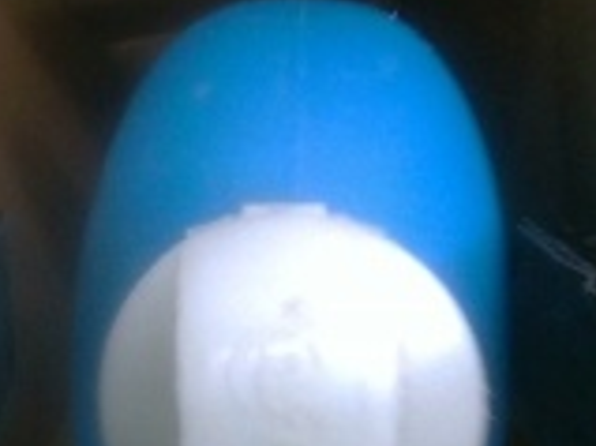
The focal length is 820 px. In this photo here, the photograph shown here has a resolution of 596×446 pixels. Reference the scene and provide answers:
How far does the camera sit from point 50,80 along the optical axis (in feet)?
0.528

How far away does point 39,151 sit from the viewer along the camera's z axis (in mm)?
150

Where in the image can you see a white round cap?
(294, 324)

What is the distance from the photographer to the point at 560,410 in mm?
88

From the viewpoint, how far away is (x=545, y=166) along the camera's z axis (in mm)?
127

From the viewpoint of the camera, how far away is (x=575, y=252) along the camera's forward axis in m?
0.086

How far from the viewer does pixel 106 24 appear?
0.194 m

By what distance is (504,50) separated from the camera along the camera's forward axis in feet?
0.463
